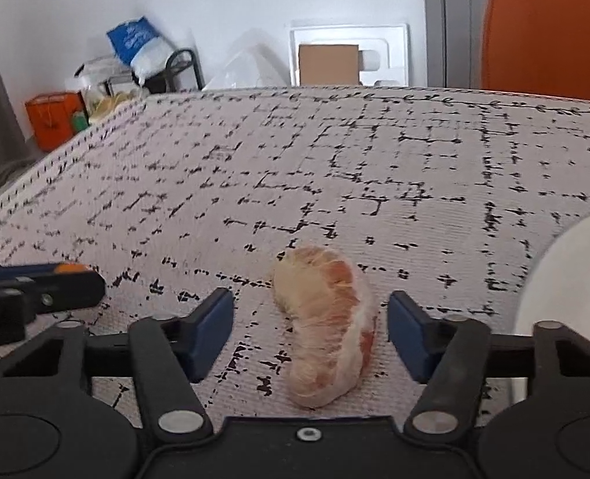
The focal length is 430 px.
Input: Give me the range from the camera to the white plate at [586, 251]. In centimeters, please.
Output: Roughly 15.9 centimeters.
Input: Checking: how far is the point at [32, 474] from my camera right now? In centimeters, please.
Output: Roughly 4.3 centimeters from the viewpoint.
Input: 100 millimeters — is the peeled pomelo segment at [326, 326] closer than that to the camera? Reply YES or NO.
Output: NO
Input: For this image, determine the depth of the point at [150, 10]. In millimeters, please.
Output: I'd estimate 1718 millimeters.
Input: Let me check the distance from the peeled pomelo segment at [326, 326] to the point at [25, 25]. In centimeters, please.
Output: Around 271.4 centimeters, point to point.
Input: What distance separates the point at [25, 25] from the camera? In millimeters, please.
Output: It's about 1955 millimeters away.
